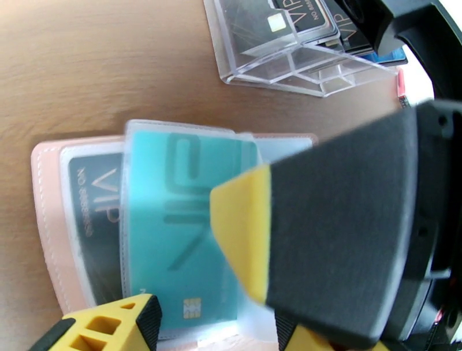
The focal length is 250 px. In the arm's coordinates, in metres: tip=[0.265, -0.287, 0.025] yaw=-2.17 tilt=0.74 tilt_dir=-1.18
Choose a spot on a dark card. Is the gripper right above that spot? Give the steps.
Dark card: pixel (93, 174)
Going straight down, the gripper lands at: (214, 292)
Error right in the image ≈ -0.052 m
Error up in the image ≈ 0.051 m
Image right, in the arm's axes = (cos(yaw), sin(yaw)) = (cos(-2.17), sin(-2.17)) = (-0.564, -0.826)
Image up, in the arm's axes = (-sin(yaw), cos(yaw)) = (0.826, -0.564)
Move = error right * image right + error up * image up = -0.052 * (-0.564, -0.826) + 0.051 * (0.826, -0.564) = (0.071, 0.014) m
Goal = tip + move = (0.265, -0.287) + (0.071, 0.014) = (0.336, -0.273) m
Length of the move = sqrt(0.071^2 + 0.014^2) = 0.072 m
Lined up (within 0.02 m)? 0.072 >= 0.02, so no
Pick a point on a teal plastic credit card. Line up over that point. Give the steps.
Teal plastic credit card: pixel (172, 258)
Going straight down, the gripper lands at: (214, 292)
Error right in the image ≈ -0.019 m
Error up in the image ≈ 0.017 m
Image right, in the arm's axes = (cos(yaw), sin(yaw)) = (cos(-2.17), sin(-2.17)) = (-0.564, -0.826)
Image up, in the arm's axes = (-sin(yaw), cos(yaw)) = (0.826, -0.564)
Move = error right * image right + error up * image up = -0.019 * (-0.564, -0.826) + 0.017 * (0.826, -0.564) = (0.025, 0.006) m
Goal = tip + move = (0.265, -0.287) + (0.025, 0.006) = (0.290, -0.281) m
Length of the move = sqrt(0.025^2 + 0.006^2) = 0.026 m
Lined up before moving (within 0.02 m)? 0.026 >= 0.02, so no
